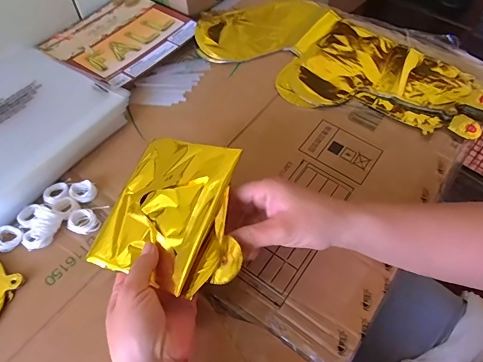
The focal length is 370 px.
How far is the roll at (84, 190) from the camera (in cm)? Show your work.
Endpoints: (68, 191), (97, 191)
Actual size ≈ 3.4 cm
Size in the image = 97 − 68 = 29 px
Distance = focal length × actual size ÷ size in the image = 370 × 3.4 ÷ 29 = 43.4 cm
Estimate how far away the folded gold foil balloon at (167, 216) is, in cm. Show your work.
Endpoints: (176, 140), (176, 296)
Actual size ≈ 14.8 cm
Size in the image = 296 − 140 = 156 px
Distance = focal length × actual size ÷ size in the image = 370 × 14.8 ÷ 156 = 35.1 cm
